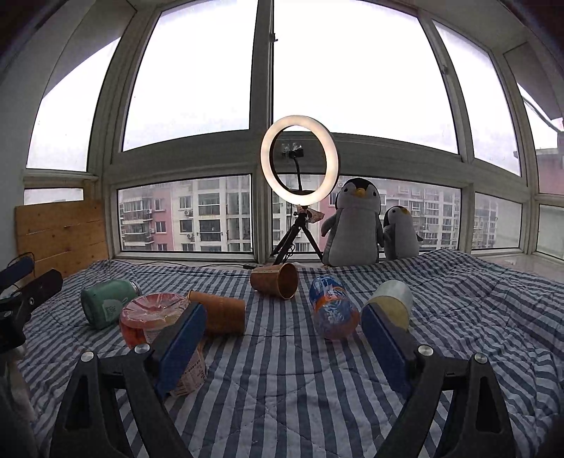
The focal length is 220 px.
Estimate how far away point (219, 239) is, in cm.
79.1
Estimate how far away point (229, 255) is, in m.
0.772
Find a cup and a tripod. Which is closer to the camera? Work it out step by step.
Cup: at (275, 279), depth ≈ 41.4 cm
Tripod: at (290, 237), depth ≈ 63.5 cm
Depths: 41.4 < 63.5
Answer: cup
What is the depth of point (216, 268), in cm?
62.1
